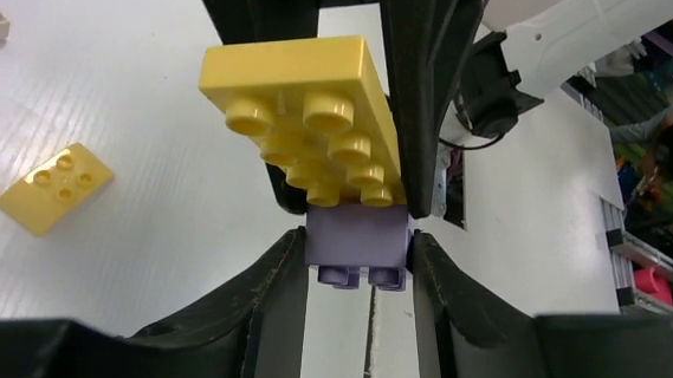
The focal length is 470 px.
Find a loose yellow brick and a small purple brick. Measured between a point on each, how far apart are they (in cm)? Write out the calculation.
Loose yellow brick: pixel (53, 183), depth: about 29.2 cm
Small purple brick: pixel (357, 251), depth: about 13.8 cm
Gap across the image: about 20.2 cm
Depth gap = 29.2 - 13.8 = 15.4 cm
Distance = sqrt(gap across the image^2 + depth gap^2) = sqrt(20.2^2 + 15.4^2) = 25.4 cm
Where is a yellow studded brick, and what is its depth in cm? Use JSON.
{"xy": [309, 112], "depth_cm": 8.5}
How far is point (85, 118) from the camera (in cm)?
33.4
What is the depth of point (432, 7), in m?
0.107
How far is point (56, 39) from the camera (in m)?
0.340
